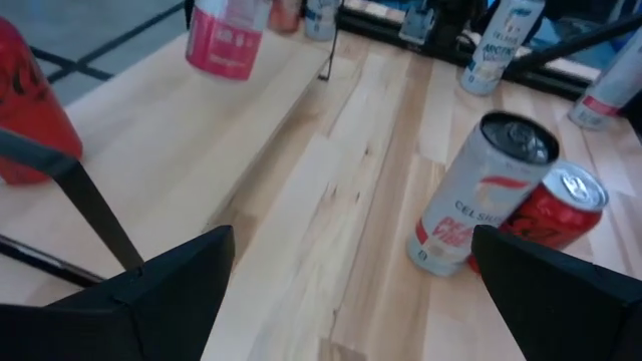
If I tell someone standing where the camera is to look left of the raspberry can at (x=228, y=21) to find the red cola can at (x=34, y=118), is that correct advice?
yes

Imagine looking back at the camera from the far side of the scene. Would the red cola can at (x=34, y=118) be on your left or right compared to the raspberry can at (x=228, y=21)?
right

